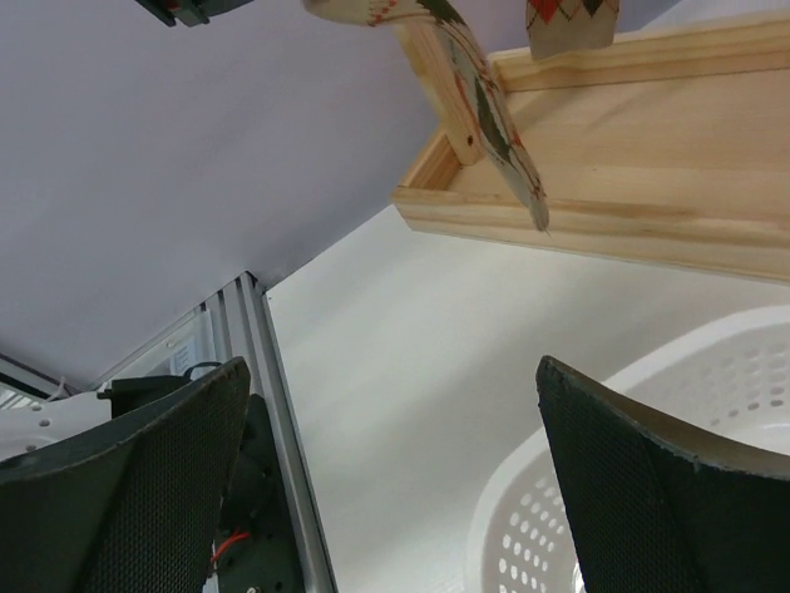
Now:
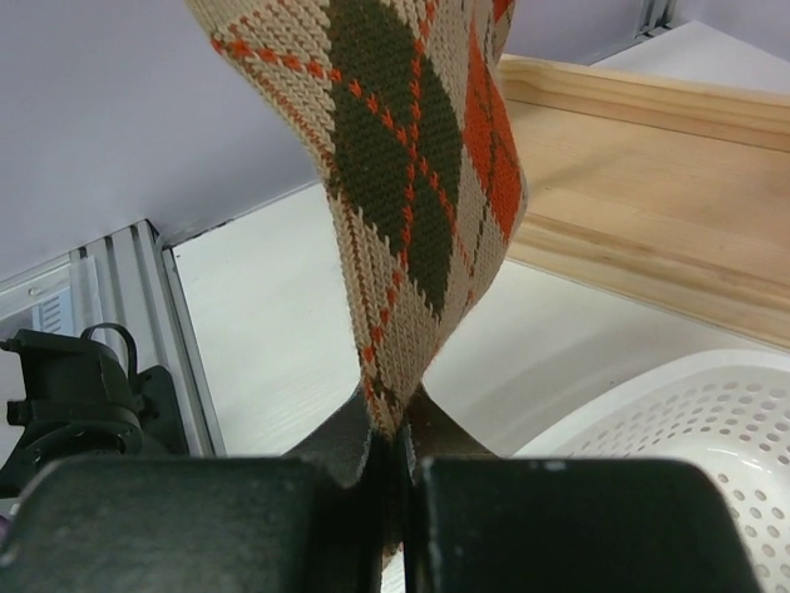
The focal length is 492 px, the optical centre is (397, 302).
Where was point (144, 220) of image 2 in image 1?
[245, 271]
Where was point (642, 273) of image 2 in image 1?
[690, 239]
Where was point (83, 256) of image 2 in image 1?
[203, 310]
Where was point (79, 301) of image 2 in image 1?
[200, 347]
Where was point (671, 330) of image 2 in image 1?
[740, 295]
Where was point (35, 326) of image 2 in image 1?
[172, 372]
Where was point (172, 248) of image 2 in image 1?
[266, 292]
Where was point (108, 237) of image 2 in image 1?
[220, 291]
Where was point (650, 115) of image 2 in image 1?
[705, 65]
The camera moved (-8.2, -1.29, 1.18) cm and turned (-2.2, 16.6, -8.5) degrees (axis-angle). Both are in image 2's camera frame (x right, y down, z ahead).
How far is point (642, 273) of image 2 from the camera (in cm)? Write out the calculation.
In image 1: (690, 239)
Lens distortion: small
Corrected for the turn = (690, 239) rotated by (2.2, -16.6, 8.5) degrees = (529, 257)
Disparity in x = 529 - 642 = -113 px
Pixels from centre = 529 - 397 = 132 px
Depth = (focal length · move right - pixels from centre · move ahead) / disparity = (492 · (-8.2) - 132 · 1.18) / (-113) = (-4034.4 - 155.76) / (-113) = -4190.16 / (-113) = 37.1 cm
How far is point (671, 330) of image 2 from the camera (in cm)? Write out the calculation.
In image 1: (740, 295)
Lens distortion: small
Corrected for the turn = (740, 295) rotated by (2.2, -16.6, 8.5) degrees = (559, 312)
Disparity in x = 559 - 671 = -112 px
Pixels from centre = 559 - 397 = 162 px
Depth = (focal length · move right - pixels from centre · move ahead) / disparity = (492 · (-8.2) - 162 · 1.18) / (-112) = (-4034.4 - 191.16) / (-112) = -4225.56 / (-112) = 37.7 cm
